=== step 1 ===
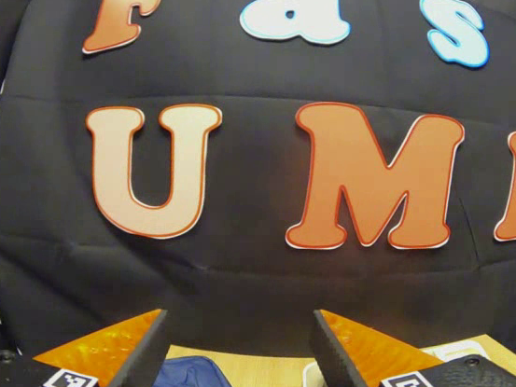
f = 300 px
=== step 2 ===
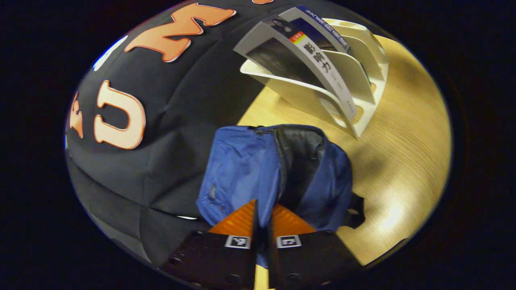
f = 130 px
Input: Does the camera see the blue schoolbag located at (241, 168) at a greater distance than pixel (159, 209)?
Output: nope
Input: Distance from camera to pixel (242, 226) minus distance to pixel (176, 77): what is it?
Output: about -25.3 centimetres
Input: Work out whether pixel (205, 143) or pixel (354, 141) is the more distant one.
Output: pixel (205, 143)
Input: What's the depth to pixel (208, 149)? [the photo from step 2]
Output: about 62.1 centimetres
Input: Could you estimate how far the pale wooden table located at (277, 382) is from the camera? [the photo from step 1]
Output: about 57.6 centimetres
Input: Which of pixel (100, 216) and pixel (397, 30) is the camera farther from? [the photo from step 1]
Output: pixel (100, 216)
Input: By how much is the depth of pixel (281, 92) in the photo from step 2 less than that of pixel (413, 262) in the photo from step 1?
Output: 27.8 centimetres
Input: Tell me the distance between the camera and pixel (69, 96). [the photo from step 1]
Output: about 56.0 centimetres
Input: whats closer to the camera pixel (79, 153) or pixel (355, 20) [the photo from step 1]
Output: pixel (355, 20)
